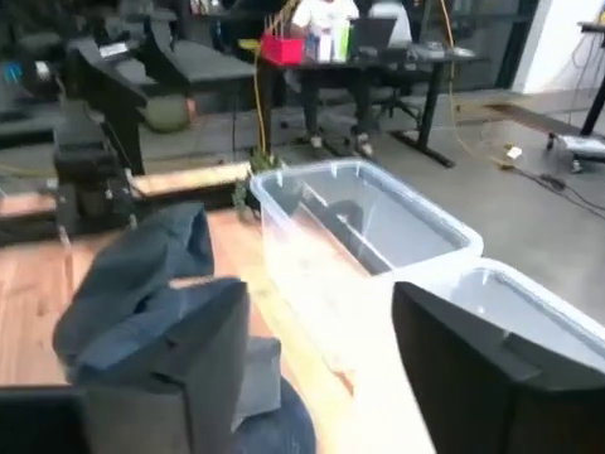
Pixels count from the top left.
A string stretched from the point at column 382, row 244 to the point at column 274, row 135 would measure 2.94 metres.
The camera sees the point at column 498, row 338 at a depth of 0.07 metres.
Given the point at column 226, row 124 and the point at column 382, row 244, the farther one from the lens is the point at column 226, row 124.
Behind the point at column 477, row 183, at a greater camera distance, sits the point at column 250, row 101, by 0.69 metres.
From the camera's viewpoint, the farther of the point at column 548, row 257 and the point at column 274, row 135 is the point at column 274, row 135.
